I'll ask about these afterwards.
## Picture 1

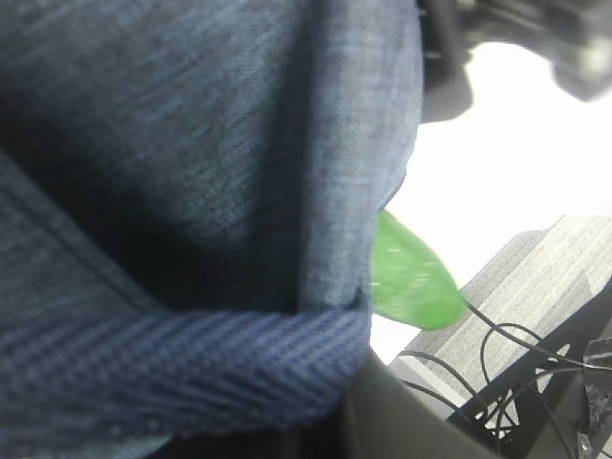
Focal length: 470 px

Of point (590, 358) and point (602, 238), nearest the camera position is point (590, 358).
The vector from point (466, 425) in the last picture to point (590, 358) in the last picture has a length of 0.18 meters.
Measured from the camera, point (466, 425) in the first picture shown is 0.58 meters away.
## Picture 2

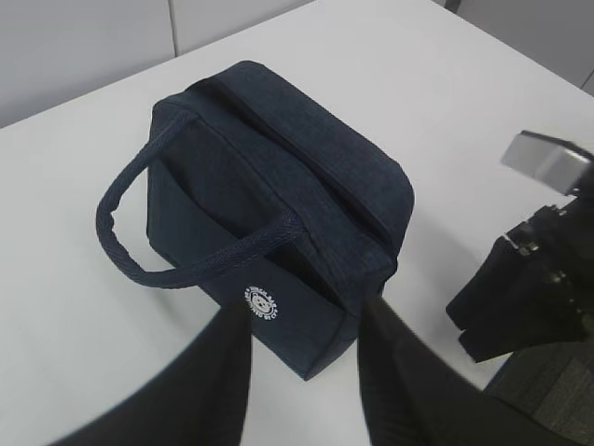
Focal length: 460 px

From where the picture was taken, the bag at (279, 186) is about 0.31 meters away.
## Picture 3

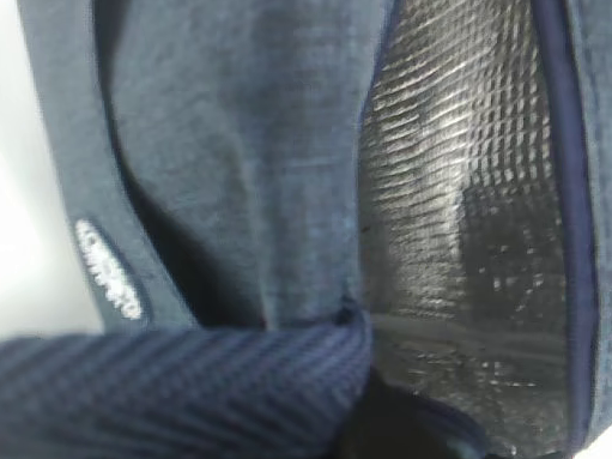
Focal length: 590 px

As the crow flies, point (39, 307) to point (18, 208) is 0.04 meters.
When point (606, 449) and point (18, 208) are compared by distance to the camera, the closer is point (18, 208).
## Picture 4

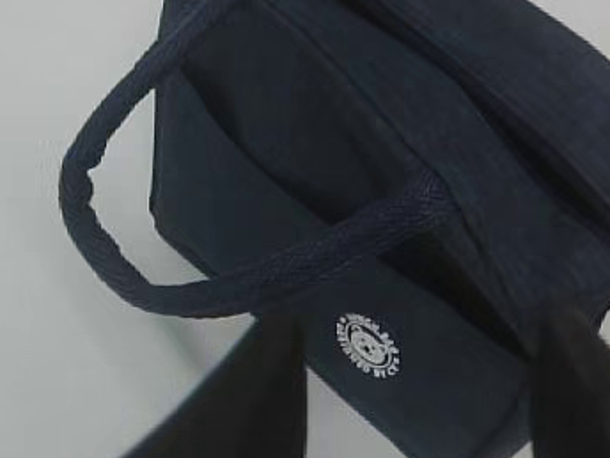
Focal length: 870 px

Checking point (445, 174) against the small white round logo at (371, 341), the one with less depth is point (445, 174).
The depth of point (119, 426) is 0.44 meters.
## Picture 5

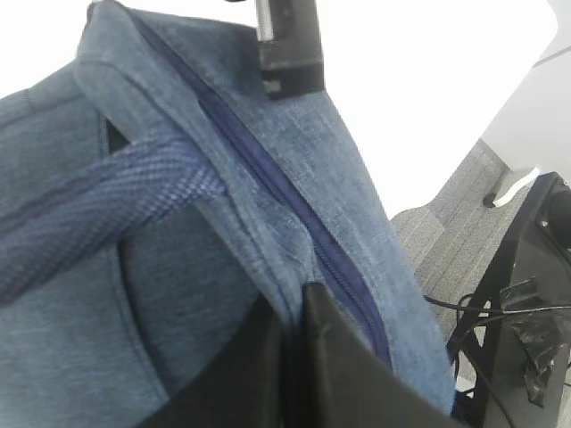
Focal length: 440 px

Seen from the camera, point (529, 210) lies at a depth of 0.52 meters.
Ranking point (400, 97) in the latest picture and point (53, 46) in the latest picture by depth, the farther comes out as point (400, 97) in the latest picture.
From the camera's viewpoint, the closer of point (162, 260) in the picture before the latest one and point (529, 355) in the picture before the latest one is point (529, 355) in the picture before the latest one.
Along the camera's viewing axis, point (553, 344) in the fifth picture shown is 0.52 meters out.
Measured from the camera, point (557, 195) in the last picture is 0.53 meters away.
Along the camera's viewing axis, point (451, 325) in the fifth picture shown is 1.32 meters out.
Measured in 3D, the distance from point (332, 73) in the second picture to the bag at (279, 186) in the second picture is 0.41 meters.
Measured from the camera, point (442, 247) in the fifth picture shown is 1.36 meters away.
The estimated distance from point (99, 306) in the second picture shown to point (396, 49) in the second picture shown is 0.57 meters.
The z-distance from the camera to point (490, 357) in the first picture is 1.49 meters.
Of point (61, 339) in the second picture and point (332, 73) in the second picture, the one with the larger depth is point (332, 73) in the second picture.
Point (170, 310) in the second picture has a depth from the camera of 0.44 meters.
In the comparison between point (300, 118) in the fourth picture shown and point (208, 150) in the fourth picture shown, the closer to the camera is point (300, 118) in the fourth picture shown.
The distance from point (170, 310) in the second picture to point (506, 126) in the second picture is 0.51 meters.
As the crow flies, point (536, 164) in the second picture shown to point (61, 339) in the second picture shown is 0.41 meters.
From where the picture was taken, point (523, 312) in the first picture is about 1.53 meters away.
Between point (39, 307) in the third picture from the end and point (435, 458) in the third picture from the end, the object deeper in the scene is point (39, 307) in the third picture from the end.
